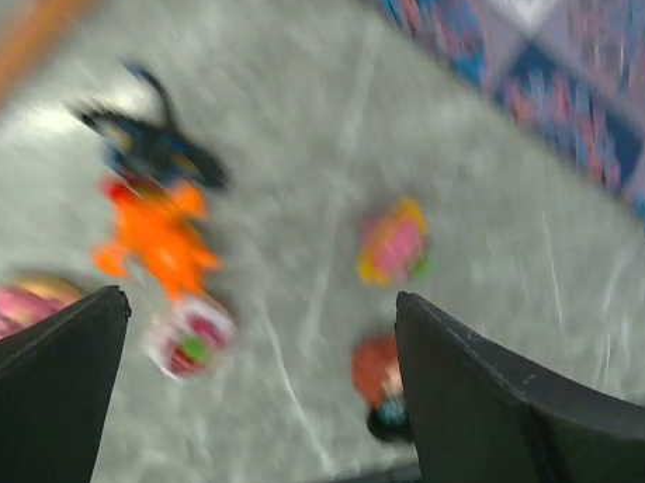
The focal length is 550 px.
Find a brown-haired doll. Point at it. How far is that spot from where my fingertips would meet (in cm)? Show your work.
Where the fingertips would meet: pixel (260, 302), depth ~ 14.9 cm
Brown-haired doll: pixel (375, 376), depth ~ 35.4 cm
Ahead = object depth - fingertip depth = 35.4 - 14.9 = 20.5 cm
Right of the fingertips ~ 6.6 cm
Down from the fingertips ~ 7.3 cm
Distance = sqrt(ahead**2 + right**2 + down**2) = sqrt(20.5**2 + 6.6**2 + 7.3**2) = 22.7 cm
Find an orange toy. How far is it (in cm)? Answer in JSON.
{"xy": [153, 229], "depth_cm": 32.4}
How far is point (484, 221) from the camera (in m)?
0.381
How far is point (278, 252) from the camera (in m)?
0.367
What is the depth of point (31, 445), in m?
0.094
